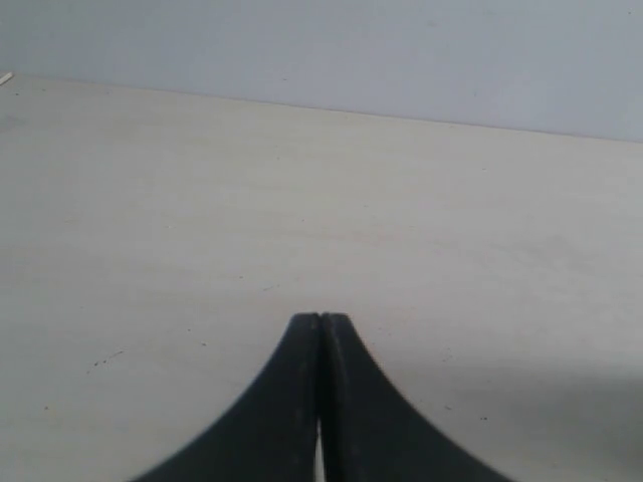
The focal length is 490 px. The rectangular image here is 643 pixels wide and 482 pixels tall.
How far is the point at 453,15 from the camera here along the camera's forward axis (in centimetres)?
59.9

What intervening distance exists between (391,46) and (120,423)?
514 mm

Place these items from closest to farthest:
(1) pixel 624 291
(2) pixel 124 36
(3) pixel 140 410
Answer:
(3) pixel 140 410, (1) pixel 624 291, (2) pixel 124 36

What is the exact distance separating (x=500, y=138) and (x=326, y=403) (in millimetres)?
627

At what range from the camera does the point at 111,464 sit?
261mm

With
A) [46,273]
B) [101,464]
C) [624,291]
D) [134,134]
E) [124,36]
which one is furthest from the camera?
[124,36]

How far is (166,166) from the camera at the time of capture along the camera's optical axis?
19.86 inches

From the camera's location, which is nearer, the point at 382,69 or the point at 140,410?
the point at 140,410

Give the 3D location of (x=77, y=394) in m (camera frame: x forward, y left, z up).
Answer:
(0.291, 0.141, -0.102)

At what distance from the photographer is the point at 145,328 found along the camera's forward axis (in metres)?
0.335

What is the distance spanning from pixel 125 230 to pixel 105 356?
13.1 centimetres

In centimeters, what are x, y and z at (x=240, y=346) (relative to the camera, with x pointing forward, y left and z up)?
(33.2, 5.3, -8.6)

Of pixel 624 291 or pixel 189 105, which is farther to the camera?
pixel 189 105

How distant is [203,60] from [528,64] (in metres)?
0.414

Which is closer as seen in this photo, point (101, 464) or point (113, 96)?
point (101, 464)

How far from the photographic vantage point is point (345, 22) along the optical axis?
60.1cm

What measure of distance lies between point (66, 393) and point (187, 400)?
0.226 ft

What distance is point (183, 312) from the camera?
1.148ft

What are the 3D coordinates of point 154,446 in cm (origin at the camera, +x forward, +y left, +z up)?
(27.2, 9.0, -12.4)

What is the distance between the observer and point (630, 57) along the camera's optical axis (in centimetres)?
63.0

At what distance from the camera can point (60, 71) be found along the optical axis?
637mm

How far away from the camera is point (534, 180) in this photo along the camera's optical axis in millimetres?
573

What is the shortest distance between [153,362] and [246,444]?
274mm
